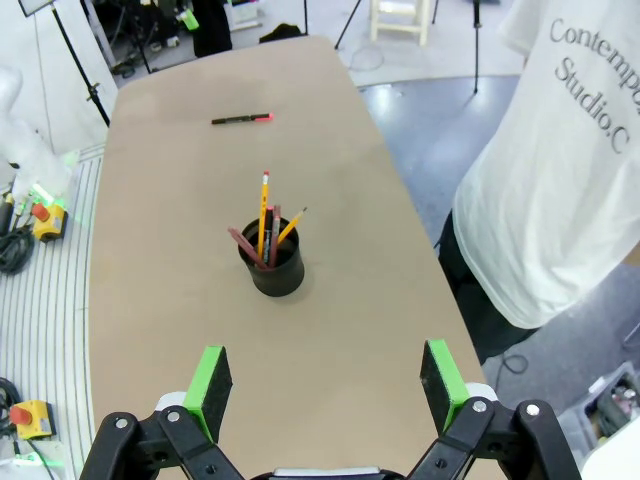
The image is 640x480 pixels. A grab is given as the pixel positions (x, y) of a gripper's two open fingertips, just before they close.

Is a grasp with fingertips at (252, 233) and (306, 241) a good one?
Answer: Yes

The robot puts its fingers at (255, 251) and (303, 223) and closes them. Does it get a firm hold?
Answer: No

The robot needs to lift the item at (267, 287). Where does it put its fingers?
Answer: [[254, 233], [306, 255]]

